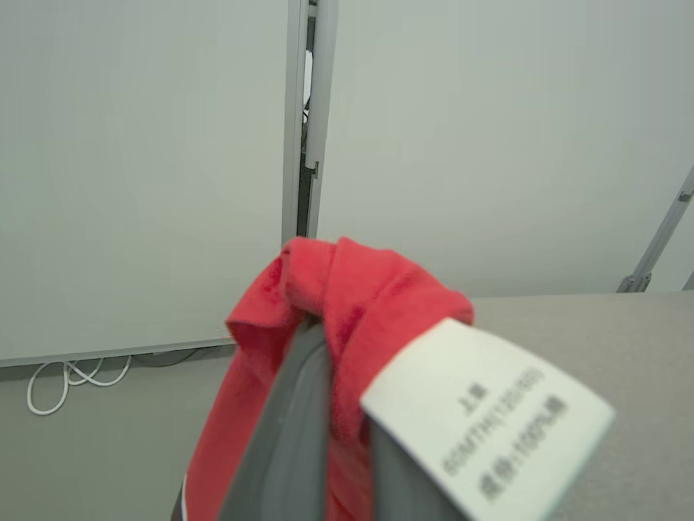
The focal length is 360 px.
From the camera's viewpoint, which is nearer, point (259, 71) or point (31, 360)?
point (259, 71)

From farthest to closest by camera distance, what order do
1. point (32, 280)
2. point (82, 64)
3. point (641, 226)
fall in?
point (641, 226) > point (32, 280) > point (82, 64)

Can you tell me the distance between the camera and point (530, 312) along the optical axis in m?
0.566

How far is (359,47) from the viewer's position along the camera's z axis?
1.901 ft

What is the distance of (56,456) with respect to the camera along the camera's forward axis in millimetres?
628

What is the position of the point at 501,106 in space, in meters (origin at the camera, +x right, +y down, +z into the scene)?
(0.305, -0.305, 0.689)

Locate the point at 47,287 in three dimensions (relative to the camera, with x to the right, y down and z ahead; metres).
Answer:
(-0.562, 0.051, 0.652)

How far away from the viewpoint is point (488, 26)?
1.975 ft

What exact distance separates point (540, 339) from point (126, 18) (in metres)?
0.744

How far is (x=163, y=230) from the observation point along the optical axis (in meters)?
0.657

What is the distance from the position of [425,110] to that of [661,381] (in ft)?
1.831

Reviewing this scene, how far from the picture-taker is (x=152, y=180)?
60.9cm

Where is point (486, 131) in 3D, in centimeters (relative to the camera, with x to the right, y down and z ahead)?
(28.4, -26.3, 71.1)

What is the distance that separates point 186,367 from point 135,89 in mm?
603

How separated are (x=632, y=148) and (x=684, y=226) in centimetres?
32.6

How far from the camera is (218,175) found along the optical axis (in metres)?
0.635

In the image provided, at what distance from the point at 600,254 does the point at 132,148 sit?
3.850 ft

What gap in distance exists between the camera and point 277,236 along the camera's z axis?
0.728m

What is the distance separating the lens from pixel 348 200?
2.386 feet

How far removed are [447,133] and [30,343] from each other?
36.87 inches

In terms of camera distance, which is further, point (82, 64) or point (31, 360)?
point (31, 360)

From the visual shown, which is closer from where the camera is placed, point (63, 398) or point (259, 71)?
point (259, 71)

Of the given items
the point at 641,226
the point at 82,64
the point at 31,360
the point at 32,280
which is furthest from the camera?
the point at 641,226
